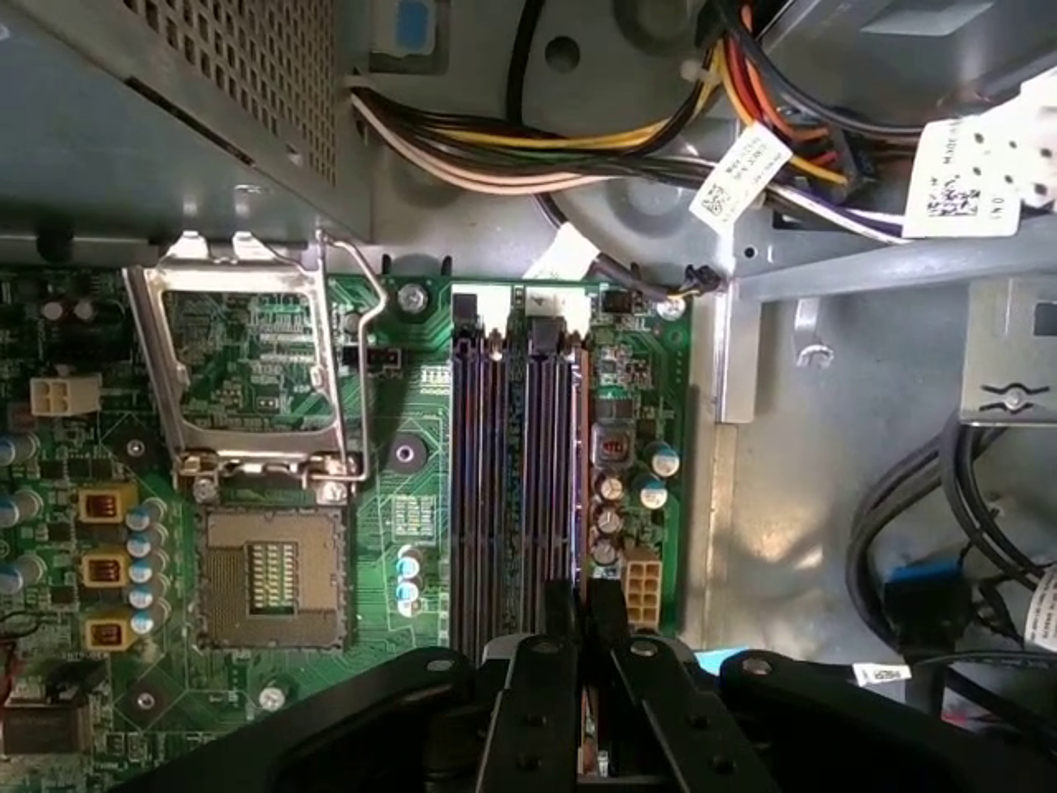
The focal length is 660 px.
1. Does the width of the open CPU socket fall short of 20 millimetres? True or false?
false
2. Find the ram in the image. Is the open CPU socket to the right or left of it?
left
